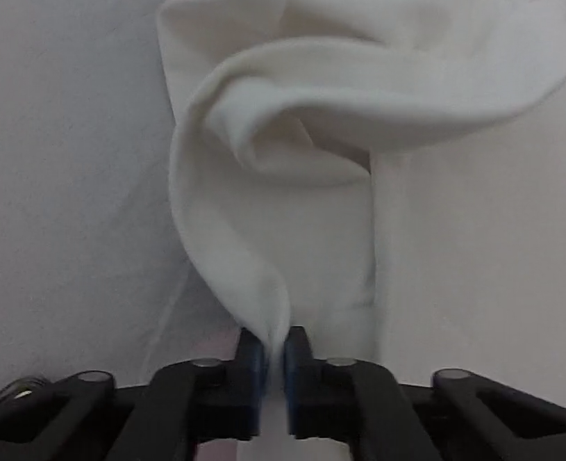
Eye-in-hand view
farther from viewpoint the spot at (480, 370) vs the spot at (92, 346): the spot at (480, 370)
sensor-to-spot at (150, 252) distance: 166 mm
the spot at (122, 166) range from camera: 167 mm
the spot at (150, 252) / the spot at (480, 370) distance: 132 mm
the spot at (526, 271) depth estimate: 203 mm
